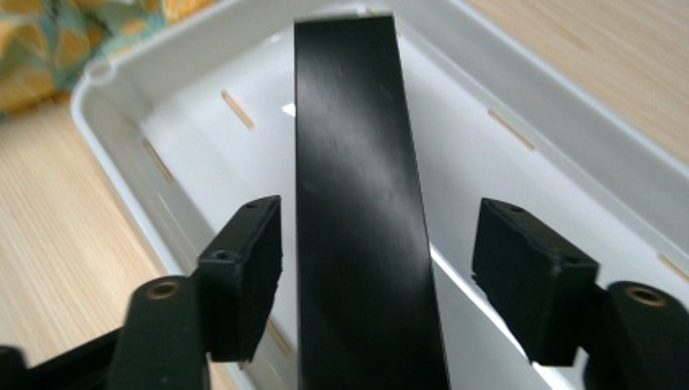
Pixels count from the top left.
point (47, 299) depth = 0.18 meters
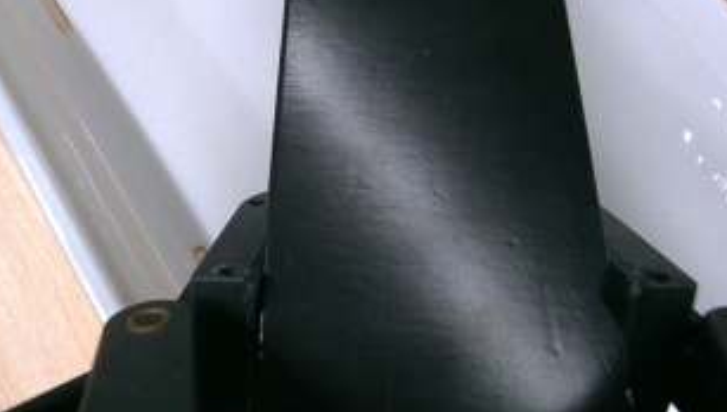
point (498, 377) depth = 0.07 meters
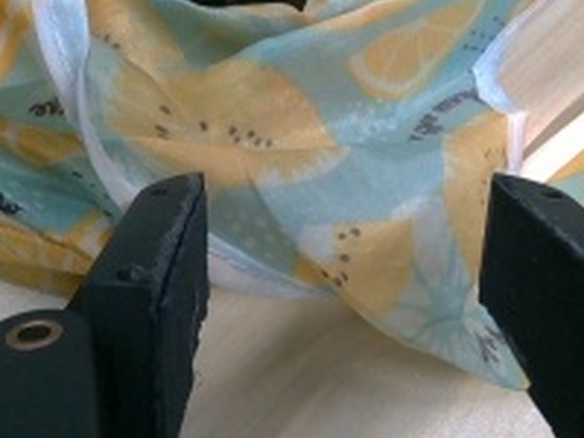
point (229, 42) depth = 0.10 meters
